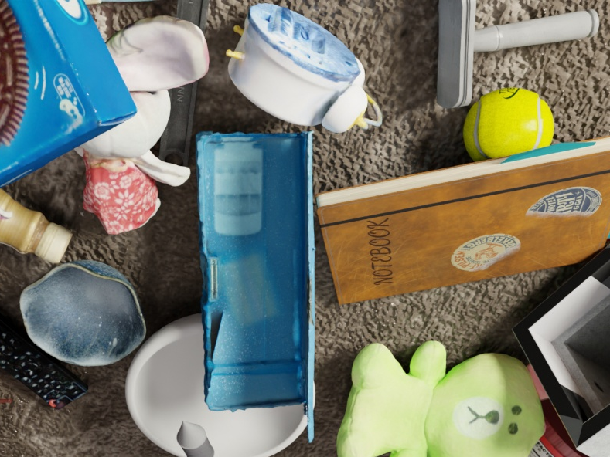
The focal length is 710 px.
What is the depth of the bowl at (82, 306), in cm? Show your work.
Opposite edges: (20, 313), (142, 313)
Real span ≈ 11.1 cm
Span in the image = 142 − 20 = 122 px
Distance from the camera = focal length × real span ÷ span in the image = 710 × 11.1 ÷ 122 = 64.6 cm
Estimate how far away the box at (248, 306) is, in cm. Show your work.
Opposite edges: (306, 132), (310, 441)
Real span ≈ 23.9 cm
Span in the image = √((310 − 306)² + (441 − 132)²) = 309 px
Distance from the camera = focal length × real span ÷ span in the image = 710 × 23.9 ÷ 309 = 54.9 cm
